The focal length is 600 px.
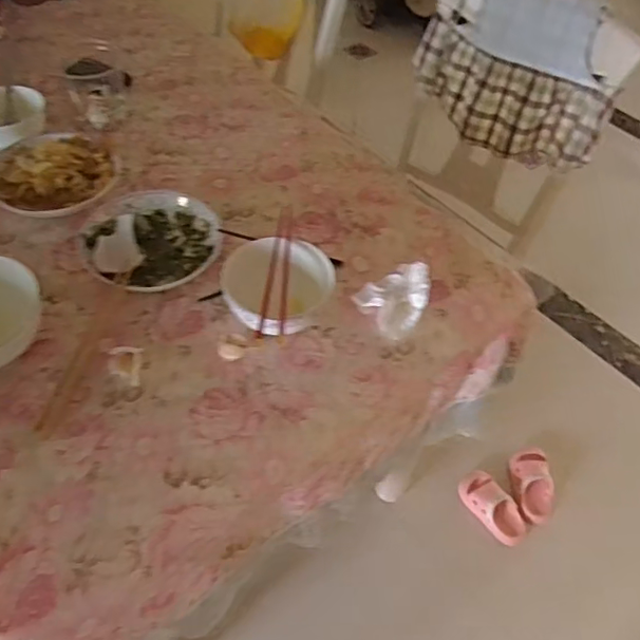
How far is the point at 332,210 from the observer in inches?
36.80

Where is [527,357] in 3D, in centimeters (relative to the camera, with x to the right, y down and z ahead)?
(63.4, 11.5, 183.3)

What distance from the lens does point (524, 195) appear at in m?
1.328

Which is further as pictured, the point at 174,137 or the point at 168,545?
the point at 174,137

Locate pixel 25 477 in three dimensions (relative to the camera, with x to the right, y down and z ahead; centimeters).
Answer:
(-31.0, 16.6, 63.2)

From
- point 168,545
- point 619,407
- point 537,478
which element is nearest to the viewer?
point 168,545

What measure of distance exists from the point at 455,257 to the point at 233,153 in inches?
16.38

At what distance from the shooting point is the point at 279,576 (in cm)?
130.1

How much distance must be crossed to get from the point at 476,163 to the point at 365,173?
494mm

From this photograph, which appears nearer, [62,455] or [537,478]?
[62,455]

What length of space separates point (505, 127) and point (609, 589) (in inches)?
41.84

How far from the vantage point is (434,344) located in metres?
0.784

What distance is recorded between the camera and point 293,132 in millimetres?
1074

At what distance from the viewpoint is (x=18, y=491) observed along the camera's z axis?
622 millimetres

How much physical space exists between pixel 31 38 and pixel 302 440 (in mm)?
1067

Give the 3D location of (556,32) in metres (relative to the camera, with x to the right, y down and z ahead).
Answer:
(0.442, -0.539, 1.123)

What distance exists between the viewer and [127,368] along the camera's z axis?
0.713 m

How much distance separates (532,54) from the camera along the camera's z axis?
1181 mm

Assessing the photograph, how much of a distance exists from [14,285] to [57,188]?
0.250 meters

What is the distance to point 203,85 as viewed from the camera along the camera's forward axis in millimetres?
1141

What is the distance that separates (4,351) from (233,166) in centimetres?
46.5

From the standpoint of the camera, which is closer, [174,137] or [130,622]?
[130,622]

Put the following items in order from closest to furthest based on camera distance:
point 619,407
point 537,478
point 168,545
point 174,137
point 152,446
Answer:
point 168,545
point 152,446
point 174,137
point 537,478
point 619,407
